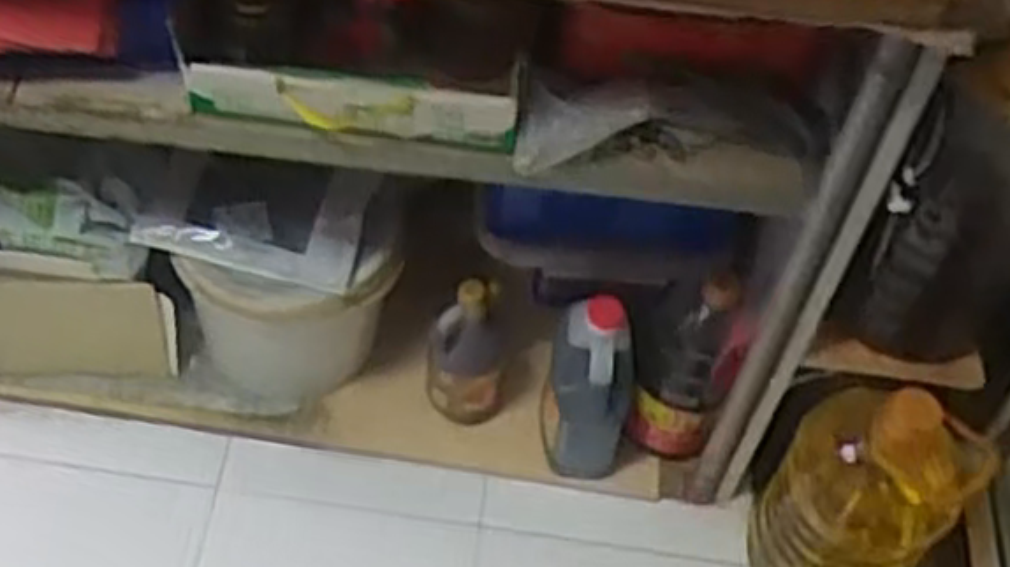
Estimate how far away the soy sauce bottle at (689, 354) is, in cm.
136.3
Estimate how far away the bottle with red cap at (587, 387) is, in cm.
135.6
